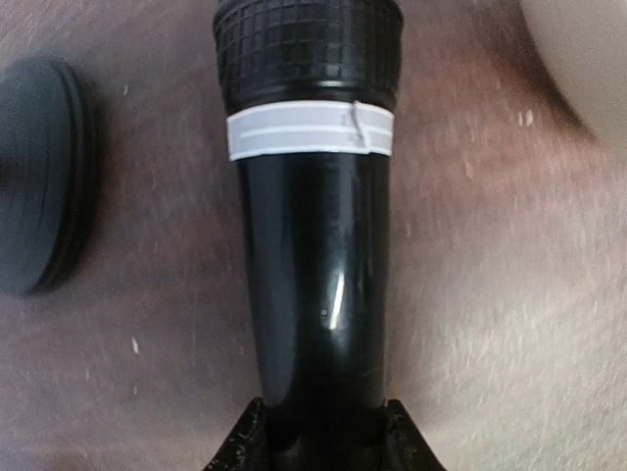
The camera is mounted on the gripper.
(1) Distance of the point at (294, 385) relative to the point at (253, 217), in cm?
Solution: 3.6 cm
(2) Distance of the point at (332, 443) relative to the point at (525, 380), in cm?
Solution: 7.4 cm
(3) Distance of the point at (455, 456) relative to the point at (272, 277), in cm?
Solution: 10.3 cm
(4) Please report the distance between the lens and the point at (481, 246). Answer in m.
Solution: 0.092 m
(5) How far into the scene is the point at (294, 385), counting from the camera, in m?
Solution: 0.067 m
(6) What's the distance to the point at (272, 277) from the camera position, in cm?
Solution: 6.3 cm
